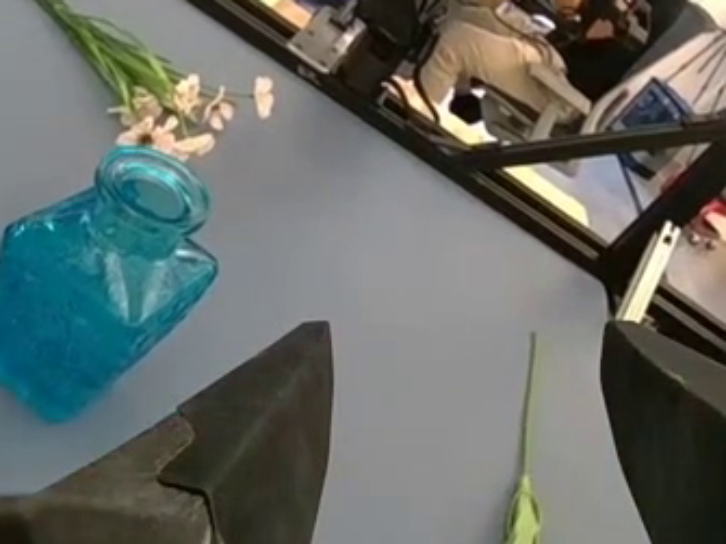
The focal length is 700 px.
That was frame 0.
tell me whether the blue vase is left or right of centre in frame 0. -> Left
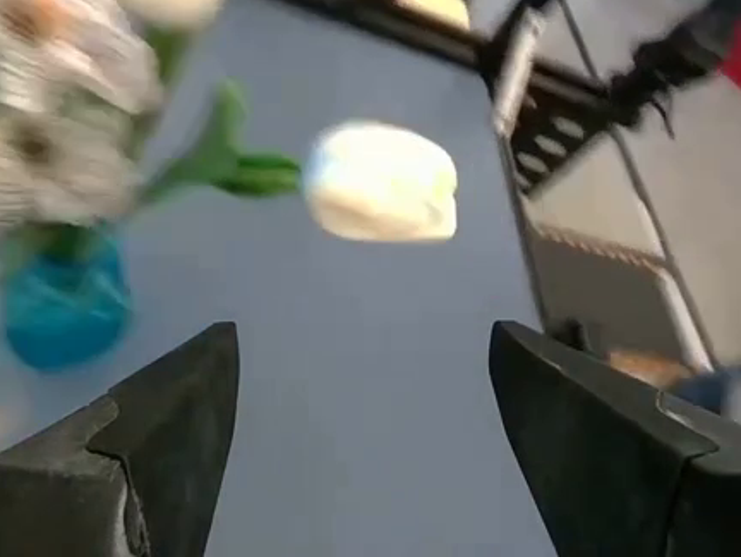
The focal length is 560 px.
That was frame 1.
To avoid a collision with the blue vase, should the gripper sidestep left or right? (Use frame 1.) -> Right
